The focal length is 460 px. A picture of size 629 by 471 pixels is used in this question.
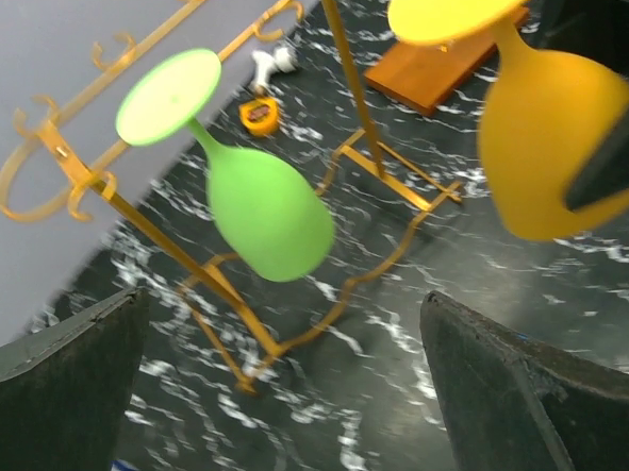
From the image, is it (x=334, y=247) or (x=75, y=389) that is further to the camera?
(x=334, y=247)

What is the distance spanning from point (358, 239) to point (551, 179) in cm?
34.9

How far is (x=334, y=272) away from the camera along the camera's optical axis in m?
0.57

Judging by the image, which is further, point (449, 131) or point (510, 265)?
point (449, 131)

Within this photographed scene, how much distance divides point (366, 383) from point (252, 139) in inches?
16.11

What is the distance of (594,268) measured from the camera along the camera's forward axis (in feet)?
1.61

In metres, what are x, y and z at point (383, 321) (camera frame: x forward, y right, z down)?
(0.526, 0.078, 0.098)

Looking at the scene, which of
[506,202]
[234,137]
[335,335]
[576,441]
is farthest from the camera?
[234,137]

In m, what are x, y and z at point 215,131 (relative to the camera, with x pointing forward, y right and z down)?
(0.751, -0.163, -0.171)

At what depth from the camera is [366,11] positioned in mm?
785

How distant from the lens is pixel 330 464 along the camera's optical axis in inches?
18.48

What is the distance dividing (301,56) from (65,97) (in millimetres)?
380

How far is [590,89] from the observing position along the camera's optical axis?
0.729 ft

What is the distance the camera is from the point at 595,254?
49.8cm

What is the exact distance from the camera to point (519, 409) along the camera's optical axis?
0.289 feet

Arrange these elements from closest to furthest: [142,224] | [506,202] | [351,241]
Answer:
[506,202] < [142,224] < [351,241]

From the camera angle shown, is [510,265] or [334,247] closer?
[510,265]

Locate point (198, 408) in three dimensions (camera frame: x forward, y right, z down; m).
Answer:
(0.535, -0.138, 0.206)

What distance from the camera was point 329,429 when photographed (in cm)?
48.6

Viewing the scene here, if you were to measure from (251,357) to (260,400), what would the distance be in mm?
52

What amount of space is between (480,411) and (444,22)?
0.15 m

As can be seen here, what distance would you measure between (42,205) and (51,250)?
0.08 meters

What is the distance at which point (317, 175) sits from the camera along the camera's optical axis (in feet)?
2.13
